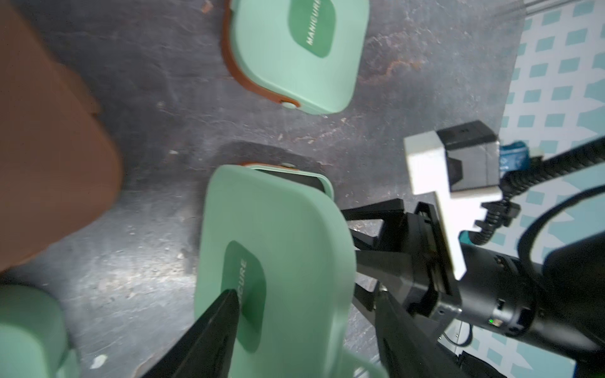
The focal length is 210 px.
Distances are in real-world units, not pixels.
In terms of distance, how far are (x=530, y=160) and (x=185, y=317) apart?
25.7 centimetres

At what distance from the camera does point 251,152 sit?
0.554ft

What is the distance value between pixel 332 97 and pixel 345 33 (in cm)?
4.8

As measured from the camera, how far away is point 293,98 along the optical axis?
0.15 meters

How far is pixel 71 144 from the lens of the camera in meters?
0.09

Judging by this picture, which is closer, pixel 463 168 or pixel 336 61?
pixel 463 168

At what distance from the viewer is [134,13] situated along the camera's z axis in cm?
11.6

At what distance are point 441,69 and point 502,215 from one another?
10.25 inches

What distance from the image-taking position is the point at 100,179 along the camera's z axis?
0.327ft

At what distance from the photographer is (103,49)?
4.40 inches

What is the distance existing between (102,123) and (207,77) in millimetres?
64

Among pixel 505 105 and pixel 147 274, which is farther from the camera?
pixel 505 105

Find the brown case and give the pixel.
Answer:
(48, 147)

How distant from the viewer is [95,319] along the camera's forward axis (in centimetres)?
12.9

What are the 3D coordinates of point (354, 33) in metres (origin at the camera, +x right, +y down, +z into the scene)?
(0.041, -0.116, 0.174)

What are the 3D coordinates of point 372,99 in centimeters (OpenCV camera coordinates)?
(7.8, -9.1, 24.2)

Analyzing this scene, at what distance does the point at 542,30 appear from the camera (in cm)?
50.8

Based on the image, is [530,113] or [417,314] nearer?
[417,314]
